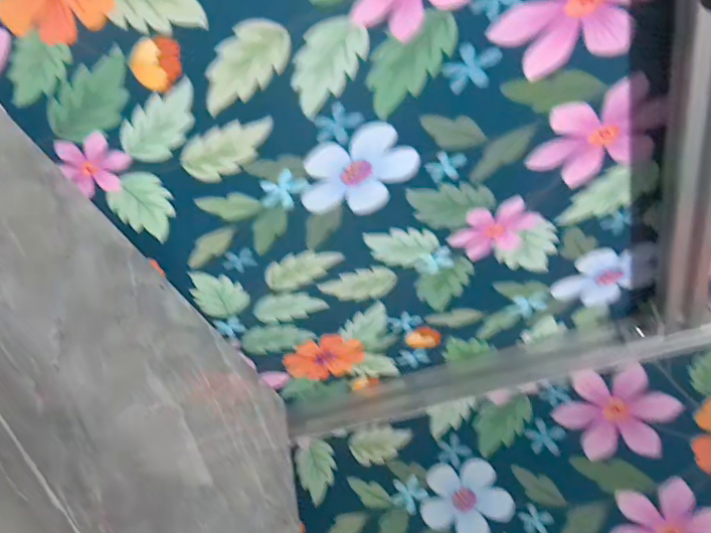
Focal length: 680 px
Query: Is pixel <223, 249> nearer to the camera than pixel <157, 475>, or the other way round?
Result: pixel <157, 475>
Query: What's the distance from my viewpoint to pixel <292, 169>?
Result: Looks like 0.551 m.
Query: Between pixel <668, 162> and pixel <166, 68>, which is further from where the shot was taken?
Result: It would be pixel <668, 162>.
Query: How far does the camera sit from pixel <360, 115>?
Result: 0.530 m, roughly.
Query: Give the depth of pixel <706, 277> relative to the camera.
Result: That's 0.723 m.
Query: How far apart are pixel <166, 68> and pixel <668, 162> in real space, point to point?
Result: It comes to 0.382 m.
